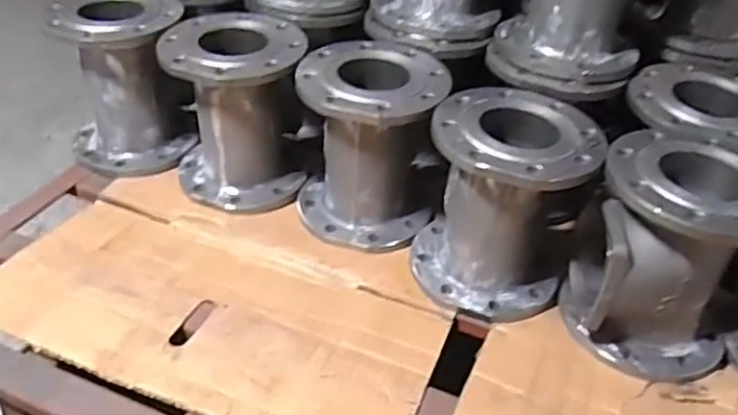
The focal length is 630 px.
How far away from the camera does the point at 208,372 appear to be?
0.743 meters

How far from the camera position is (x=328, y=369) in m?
0.760

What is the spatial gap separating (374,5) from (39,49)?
85.2cm

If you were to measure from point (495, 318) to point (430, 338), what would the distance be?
103 millimetres

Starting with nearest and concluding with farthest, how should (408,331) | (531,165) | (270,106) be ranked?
(531,165) < (408,331) < (270,106)

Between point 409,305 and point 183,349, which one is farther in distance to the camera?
point 409,305

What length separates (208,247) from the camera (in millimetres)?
911

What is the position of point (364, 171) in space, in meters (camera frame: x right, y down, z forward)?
(-0.006, -0.051, 0.888)

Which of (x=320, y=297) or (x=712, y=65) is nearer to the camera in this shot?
(x=320, y=297)

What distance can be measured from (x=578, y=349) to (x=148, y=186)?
0.694m

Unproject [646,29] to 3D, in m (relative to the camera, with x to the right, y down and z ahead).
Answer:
(0.479, -0.308, 1.079)

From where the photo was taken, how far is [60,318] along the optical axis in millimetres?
791

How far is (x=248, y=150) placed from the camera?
3.171 feet

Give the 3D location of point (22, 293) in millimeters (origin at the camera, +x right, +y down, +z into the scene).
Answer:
(-453, 112, 817)

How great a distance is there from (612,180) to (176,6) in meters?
0.717

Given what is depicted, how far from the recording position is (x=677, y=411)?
0.756 metres

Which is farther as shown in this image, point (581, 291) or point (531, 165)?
point (581, 291)

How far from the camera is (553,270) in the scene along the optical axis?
3.010 feet

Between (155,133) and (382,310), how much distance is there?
494mm

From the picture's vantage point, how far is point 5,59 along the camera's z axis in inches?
54.94

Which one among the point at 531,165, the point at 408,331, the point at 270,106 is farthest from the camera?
the point at 270,106

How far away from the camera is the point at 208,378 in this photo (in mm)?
735

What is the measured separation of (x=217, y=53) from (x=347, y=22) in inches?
9.35
